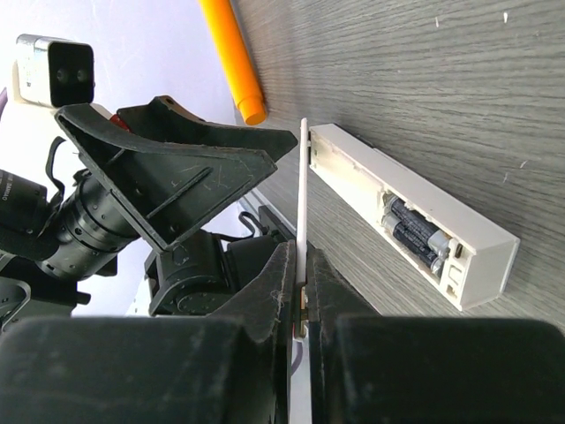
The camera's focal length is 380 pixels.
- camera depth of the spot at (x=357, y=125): 23.5 cm
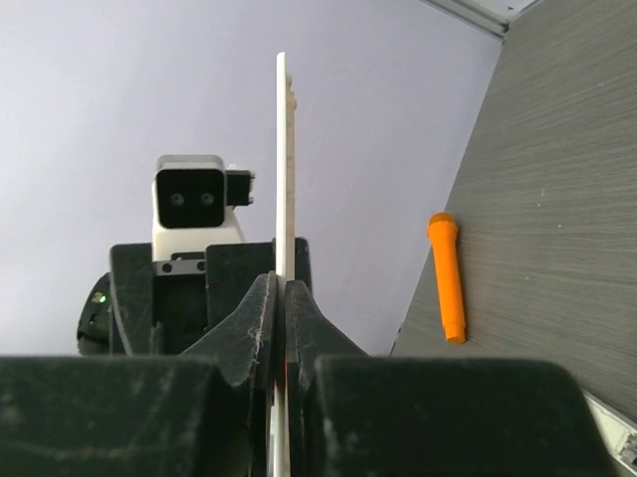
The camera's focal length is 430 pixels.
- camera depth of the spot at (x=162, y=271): 24.1 cm
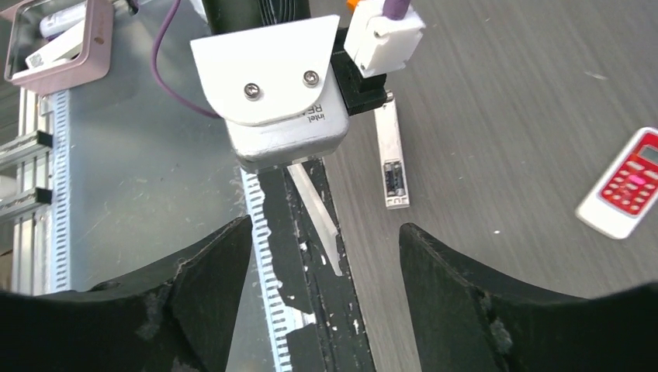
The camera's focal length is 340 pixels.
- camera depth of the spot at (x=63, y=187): 61.0 cm
